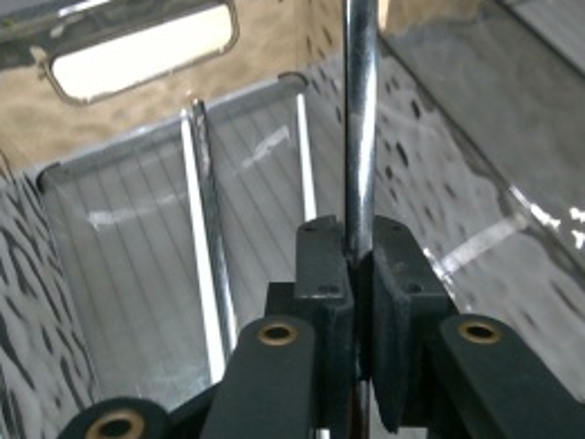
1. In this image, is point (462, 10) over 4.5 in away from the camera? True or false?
true
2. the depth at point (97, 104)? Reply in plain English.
The camera is separated from point (97, 104) by 9.1 in.
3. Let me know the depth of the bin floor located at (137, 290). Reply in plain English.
The bin floor located at (137, 290) appears at a camera distance of 8.3 in.
